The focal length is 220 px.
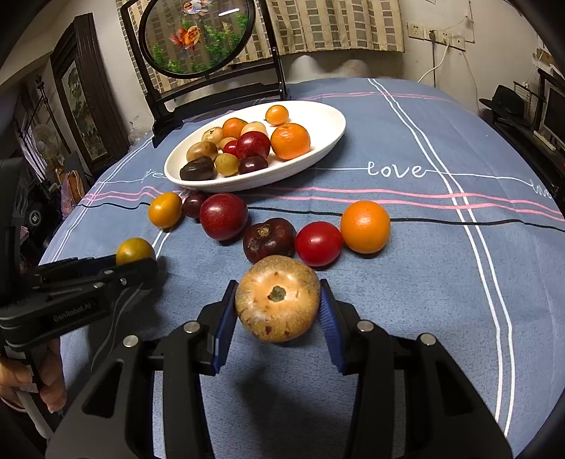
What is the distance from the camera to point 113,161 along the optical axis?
3.986 ft

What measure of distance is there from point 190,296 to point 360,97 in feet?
1.45

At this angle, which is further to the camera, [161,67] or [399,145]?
[161,67]

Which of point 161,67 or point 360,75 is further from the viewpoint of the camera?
point 360,75

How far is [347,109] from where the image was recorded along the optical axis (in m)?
0.33

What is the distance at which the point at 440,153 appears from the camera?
0.20 meters

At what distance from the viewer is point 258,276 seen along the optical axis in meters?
0.10

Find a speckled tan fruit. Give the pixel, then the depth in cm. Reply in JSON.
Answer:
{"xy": [277, 298], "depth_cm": 9.8}

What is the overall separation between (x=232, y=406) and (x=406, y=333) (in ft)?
0.37

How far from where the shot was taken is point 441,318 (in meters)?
0.10

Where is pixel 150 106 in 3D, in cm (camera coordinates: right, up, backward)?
(-34.2, 32.9, -43.0)

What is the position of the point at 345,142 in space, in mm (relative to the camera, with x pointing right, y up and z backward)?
(86, 114, -257)

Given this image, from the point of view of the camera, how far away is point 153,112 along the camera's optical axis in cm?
44.2

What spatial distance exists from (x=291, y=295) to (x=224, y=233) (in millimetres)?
96

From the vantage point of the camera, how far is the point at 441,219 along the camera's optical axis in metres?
0.15

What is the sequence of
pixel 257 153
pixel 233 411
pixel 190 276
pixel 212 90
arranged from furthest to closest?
1. pixel 212 90
2. pixel 257 153
3. pixel 190 276
4. pixel 233 411

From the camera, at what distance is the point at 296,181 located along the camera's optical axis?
0.23 metres

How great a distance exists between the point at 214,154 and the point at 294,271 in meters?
0.23

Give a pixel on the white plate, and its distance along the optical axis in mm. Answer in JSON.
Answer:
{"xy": [317, 119], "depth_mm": 292}
